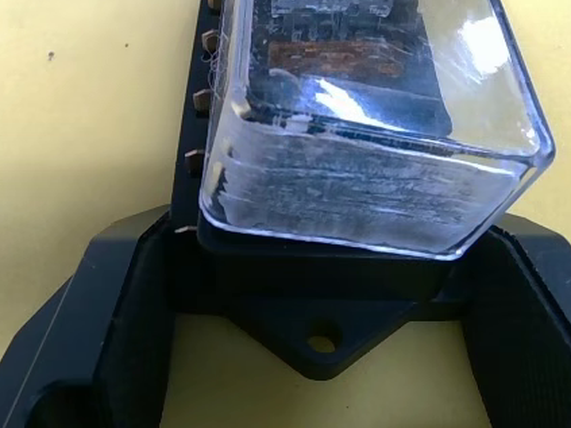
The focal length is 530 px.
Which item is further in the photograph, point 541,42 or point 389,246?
point 541,42

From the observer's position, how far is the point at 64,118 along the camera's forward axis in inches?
4.51

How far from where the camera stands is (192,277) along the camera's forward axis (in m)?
0.082

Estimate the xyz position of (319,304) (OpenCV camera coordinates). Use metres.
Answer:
(0.005, 0.014, 0.082)

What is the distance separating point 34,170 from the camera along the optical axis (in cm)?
10.7

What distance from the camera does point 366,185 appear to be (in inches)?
2.59

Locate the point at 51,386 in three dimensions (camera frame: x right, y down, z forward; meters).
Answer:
(-0.025, 0.018, 0.056)

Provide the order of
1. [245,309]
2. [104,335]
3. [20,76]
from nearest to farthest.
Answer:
[104,335] → [245,309] → [20,76]

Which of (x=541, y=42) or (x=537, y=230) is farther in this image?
(x=541, y=42)

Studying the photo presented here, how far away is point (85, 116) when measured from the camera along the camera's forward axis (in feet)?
0.378

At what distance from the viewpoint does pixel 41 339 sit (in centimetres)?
6.0

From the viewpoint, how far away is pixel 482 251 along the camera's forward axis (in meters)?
0.082

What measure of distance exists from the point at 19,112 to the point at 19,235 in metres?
0.033

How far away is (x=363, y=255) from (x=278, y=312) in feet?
0.053

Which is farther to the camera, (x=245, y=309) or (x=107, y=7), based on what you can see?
(x=107, y=7)

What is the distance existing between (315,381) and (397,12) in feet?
0.195

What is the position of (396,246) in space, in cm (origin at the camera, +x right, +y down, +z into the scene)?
(1.5, 0.4, 7.5)

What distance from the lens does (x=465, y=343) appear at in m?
0.091

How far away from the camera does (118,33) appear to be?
13.1cm

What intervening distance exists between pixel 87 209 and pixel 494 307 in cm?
7.4

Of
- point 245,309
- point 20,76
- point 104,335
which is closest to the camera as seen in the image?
point 104,335

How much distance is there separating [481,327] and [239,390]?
0.039 m

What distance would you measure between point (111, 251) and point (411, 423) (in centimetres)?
5.5
